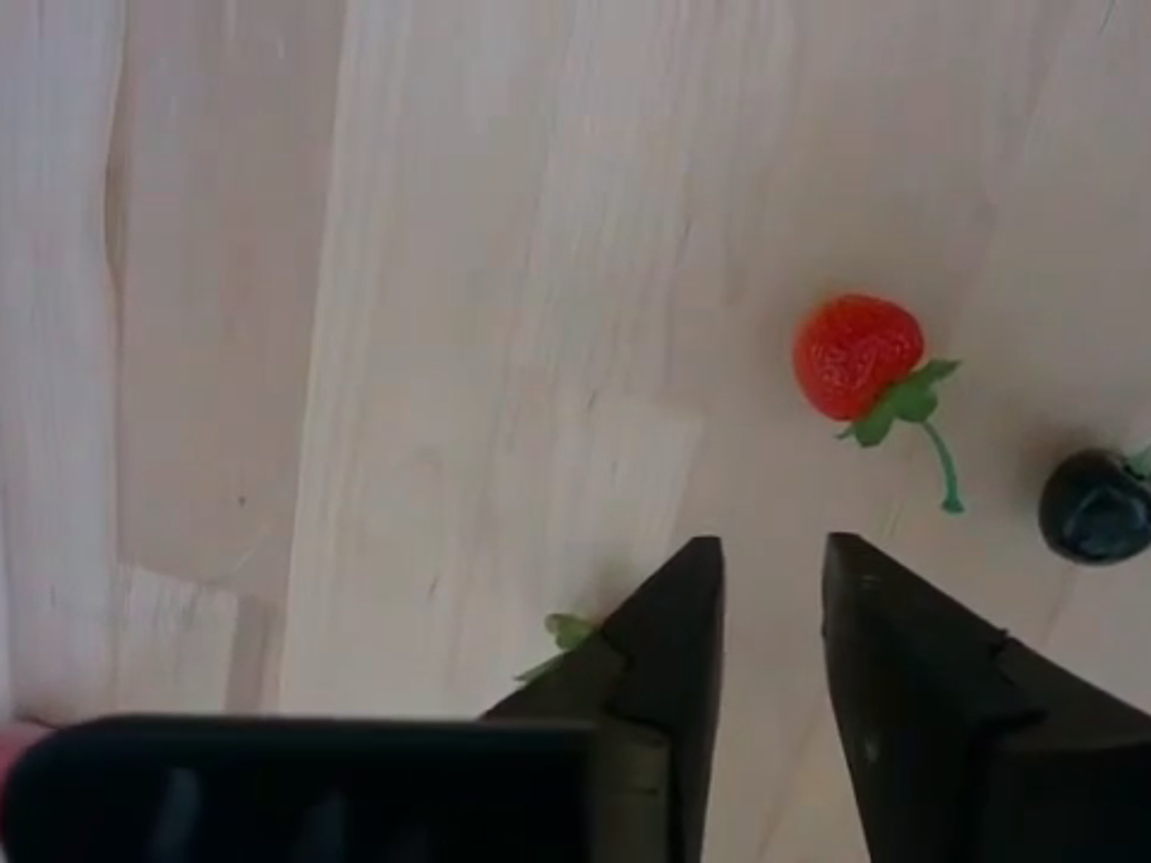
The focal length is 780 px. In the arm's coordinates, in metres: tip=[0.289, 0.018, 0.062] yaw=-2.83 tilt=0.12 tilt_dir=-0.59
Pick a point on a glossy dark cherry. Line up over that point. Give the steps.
Glossy dark cherry: pixel (1106, 507)
Going straight down, the gripper lands at: (755, 447)
Offset right in the picture: about 0.070 m
Offset up in the picture: about -0.007 m
Picture right, in the arm's axes = (cos(yaw), sin(yaw)) = (cos(-2.83), sin(-2.83)) = (-0.952, -0.307)
Picture up, in the arm's axes = (-sin(yaw), cos(yaw)) = (0.307, -0.952)
Move = offset right * picture right + offset up * picture up = 0.070 * (-0.952, -0.307) + (-0.007) * (0.307, -0.952) = (-0.069, -0.015) m
Goal = tip + move = (0.289, 0.018) + (-0.069, -0.015) = (0.220, 0.003) m
Length of the move = sqrt((-0.069)^2 + (-0.015)^2) = 0.071 m
Lined up before the move (within 0.02 m)? 0.071 >= 0.02, so no
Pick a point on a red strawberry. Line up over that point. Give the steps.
Red strawberry: pixel (866, 387)
Going straight down, the gripper lands at: (755, 447)
Offset right in the picture: about 0.022 m
Offset up in the picture: about 0.016 m
Picture right, in the arm's axes = (cos(yaw), sin(yaw)) = (cos(-2.83), sin(-2.83)) = (-0.952, -0.307)
Picture up, in the arm's axes = (-sin(yaw), cos(yaw)) = (0.307, -0.952)
Move = offset right * picture right + offset up * picture up = 0.022 * (-0.952, -0.307) + 0.016 * (0.307, -0.952) = (-0.016, -0.022) m
Goal = tip + move = (0.289, 0.018) + (-0.016, -0.022) = (0.273, -0.004) m
Length of the move = sqrt((-0.016)^2 + (-0.022)^2) = 0.027 m
Lined up before the move (within 0.02 m)? 0.027 >= 0.02, so no
